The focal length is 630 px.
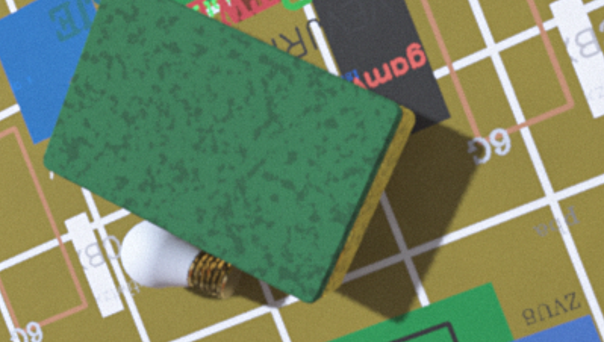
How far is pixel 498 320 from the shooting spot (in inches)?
8.27

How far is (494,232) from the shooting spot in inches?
8.30

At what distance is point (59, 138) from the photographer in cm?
23.4

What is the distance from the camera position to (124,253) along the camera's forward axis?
23.2 centimetres

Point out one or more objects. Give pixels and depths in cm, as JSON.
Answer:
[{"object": "sponge", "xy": [226, 139], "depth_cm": 21.3}, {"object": "bulb", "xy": [174, 262], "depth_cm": 22.8}]

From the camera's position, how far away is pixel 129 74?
225 mm

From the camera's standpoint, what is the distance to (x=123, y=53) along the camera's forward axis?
0.226 m

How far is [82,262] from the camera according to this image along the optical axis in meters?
0.266

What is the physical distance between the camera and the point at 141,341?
0.846 feet
